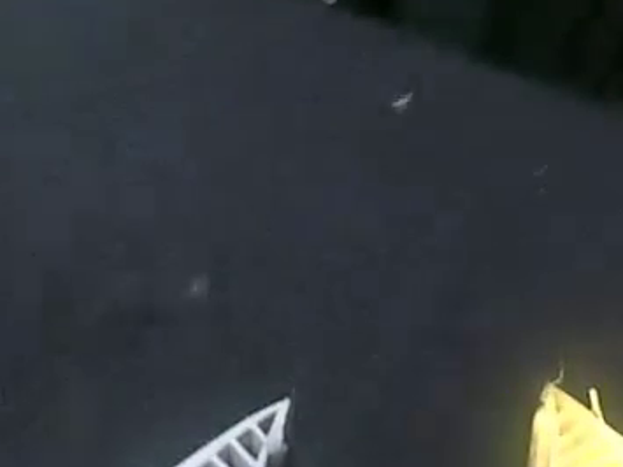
1. Along the camera's viewing axis, how much farther is the point at (357, 88) than the point at (415, 383)?
It's 11.4 centimeters deeper.
2. In this image, is the black table at pixel (197, 193) over 46 centimeters away from the camera? Write 1 for yes and 0 for no.
0
3. Is it the case that the point at (613, 352) lies farther from the camera than the point at (597, 197)? Write 1 for yes and 0 for no.
0
4. Would the point at (585, 380) be more than 67 centimeters from the camera in this shot? Write 1 for yes and 0 for no.
0
5. I want to know how far the point at (311, 48) is from the camera.
I'd say 42.1 centimeters.
6. what depth is the point at (393, 64) at
It's roughly 42.1 centimeters from the lens.
